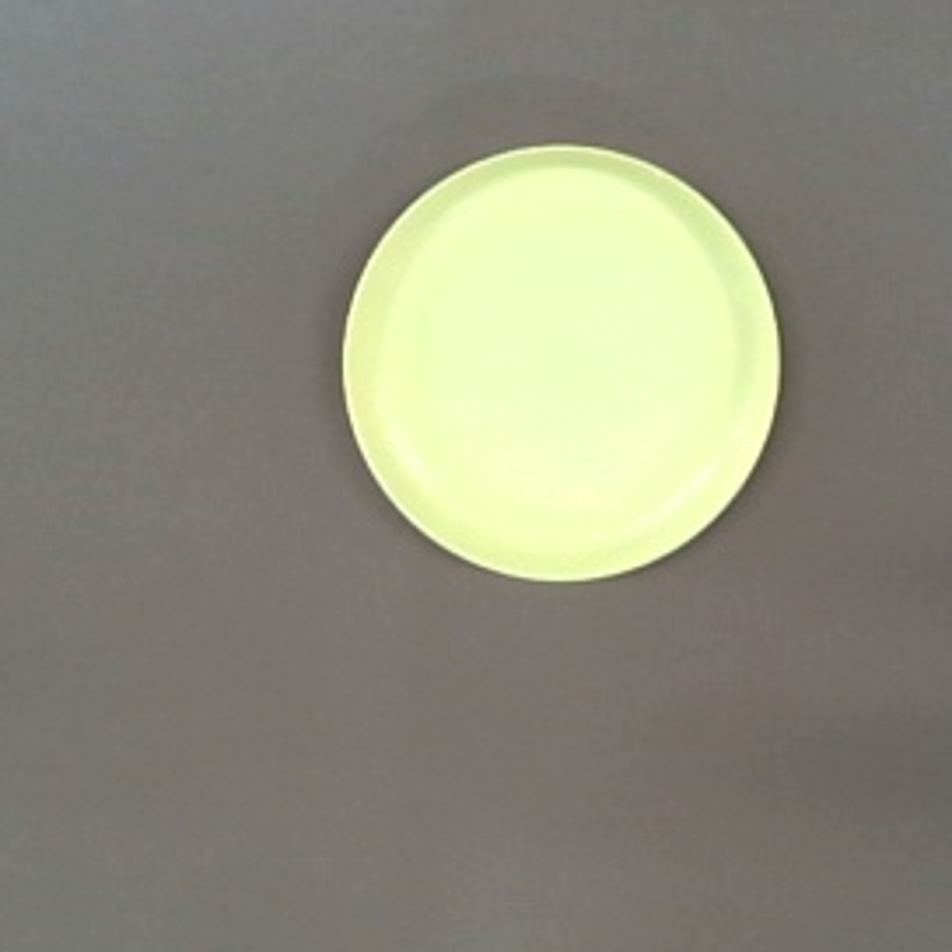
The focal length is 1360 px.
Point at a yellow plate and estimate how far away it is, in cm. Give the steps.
Location: (558, 334)
Endpoints: (344, 364), (778, 364)
Span in the image = 778 - 344 = 434 px
Real span ≈ 18.5 cm
Depth = focal length * real span / span in the image = 1360 * 18.5 / 434 = 58.0 cm
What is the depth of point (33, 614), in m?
0.632
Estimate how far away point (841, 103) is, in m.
0.555
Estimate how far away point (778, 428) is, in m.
0.591
